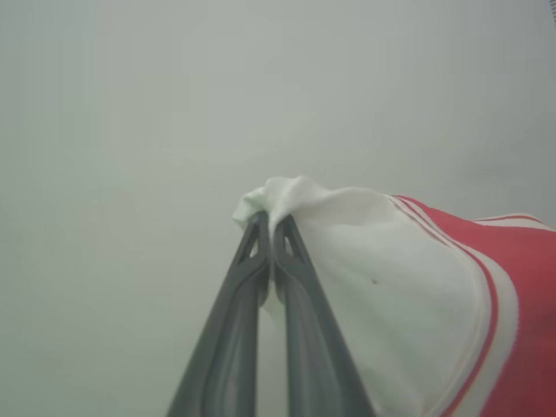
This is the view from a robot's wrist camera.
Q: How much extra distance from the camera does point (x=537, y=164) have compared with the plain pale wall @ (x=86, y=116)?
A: ~8.4 inches
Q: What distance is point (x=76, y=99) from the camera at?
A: ~22.5 inches
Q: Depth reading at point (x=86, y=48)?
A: ~21.6 inches
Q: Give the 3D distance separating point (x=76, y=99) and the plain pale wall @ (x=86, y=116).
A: ~1.6 inches
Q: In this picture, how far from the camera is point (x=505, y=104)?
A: ~28.1 inches
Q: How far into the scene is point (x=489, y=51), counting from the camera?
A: ~27.2 inches
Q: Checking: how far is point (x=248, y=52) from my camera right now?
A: ~25.2 inches
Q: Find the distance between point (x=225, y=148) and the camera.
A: ~24.9 inches
